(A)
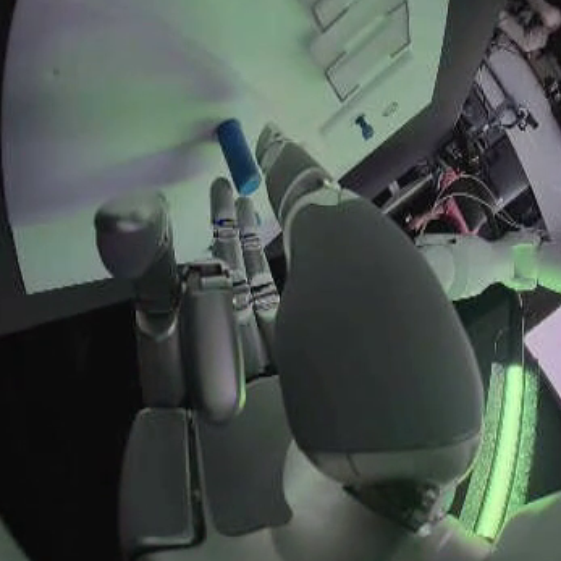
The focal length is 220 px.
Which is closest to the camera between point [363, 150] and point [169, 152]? point [169, 152]
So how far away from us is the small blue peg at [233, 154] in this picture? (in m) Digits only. 0.118
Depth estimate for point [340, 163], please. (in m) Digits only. 0.274
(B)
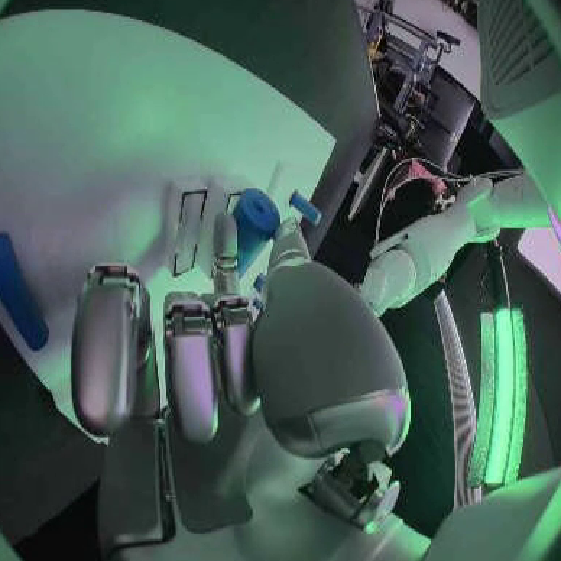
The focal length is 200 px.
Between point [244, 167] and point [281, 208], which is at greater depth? point [281, 208]
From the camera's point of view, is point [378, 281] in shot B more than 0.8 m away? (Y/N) N
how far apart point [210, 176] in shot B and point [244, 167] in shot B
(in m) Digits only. 0.036
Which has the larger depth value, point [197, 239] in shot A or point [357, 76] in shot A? point [197, 239] in shot A
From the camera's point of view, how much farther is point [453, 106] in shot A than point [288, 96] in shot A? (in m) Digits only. 0.157
